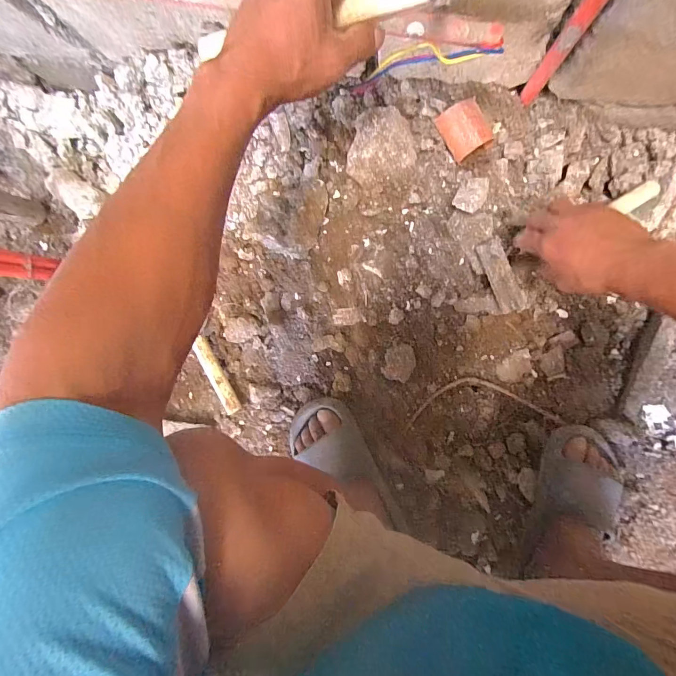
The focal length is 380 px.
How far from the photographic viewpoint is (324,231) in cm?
62.4

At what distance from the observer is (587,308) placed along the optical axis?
60.4 cm

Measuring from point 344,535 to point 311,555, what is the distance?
0.04 m

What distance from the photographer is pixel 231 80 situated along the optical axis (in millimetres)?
272

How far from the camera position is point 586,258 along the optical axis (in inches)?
15.40

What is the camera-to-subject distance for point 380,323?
0.59 meters

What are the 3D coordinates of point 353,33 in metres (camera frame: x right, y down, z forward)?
(0.013, -0.251, 0.309)

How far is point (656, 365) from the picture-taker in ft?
1.84

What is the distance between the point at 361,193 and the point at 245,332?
0.29 m

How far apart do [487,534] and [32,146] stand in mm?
1119

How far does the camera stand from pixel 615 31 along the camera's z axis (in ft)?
1.32

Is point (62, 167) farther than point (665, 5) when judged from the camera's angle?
Yes

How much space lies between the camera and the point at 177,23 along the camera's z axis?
0.48 metres

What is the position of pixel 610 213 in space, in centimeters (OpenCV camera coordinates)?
(29.9, -13.6, 41.1)

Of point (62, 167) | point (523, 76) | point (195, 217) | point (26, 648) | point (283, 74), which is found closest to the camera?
point (26, 648)

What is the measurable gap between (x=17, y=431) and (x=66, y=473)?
35 millimetres

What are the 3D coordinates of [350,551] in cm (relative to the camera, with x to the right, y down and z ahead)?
(1.0, 16.3, 28.7)

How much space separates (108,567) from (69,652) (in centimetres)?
2.7

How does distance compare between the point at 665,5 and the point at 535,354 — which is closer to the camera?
the point at 665,5

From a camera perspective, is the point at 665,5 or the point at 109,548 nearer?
the point at 109,548

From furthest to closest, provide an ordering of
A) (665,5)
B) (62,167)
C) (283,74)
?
(62,167), (665,5), (283,74)

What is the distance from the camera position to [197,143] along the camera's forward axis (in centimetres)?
25.9

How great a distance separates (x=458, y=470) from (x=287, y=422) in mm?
305
